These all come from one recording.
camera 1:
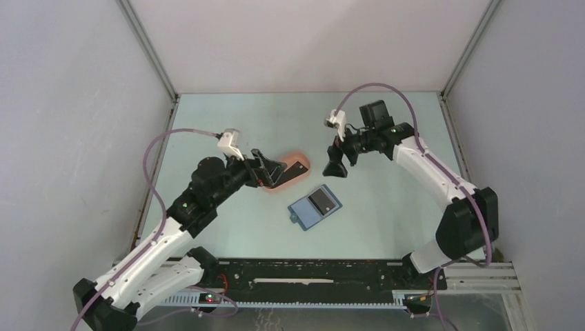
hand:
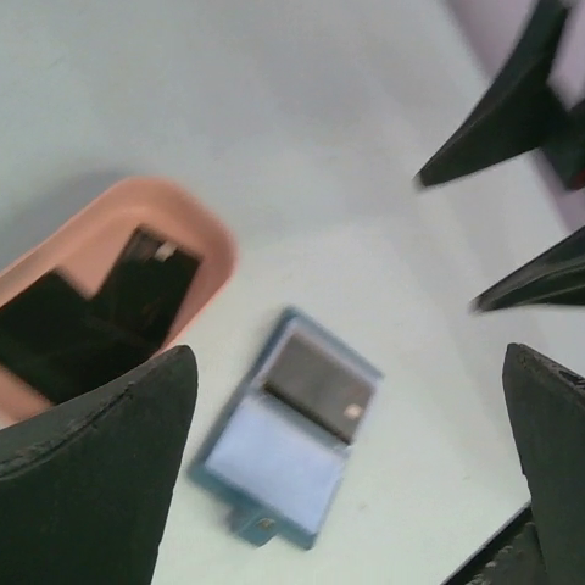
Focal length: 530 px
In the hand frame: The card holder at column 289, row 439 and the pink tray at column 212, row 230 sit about 16.6 cm from each other.
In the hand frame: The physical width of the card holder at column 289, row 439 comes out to 10.4 cm.
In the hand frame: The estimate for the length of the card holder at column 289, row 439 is 16.9 cm.
